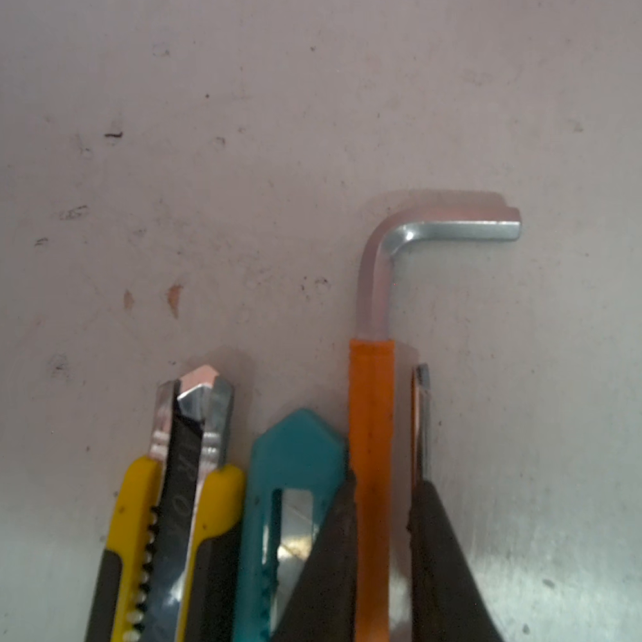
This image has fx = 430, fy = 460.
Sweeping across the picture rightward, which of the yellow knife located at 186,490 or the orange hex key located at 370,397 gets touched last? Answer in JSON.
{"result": "the orange hex key"}
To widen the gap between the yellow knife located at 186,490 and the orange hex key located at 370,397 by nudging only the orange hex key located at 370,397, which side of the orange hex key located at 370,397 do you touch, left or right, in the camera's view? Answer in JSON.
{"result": "left"}
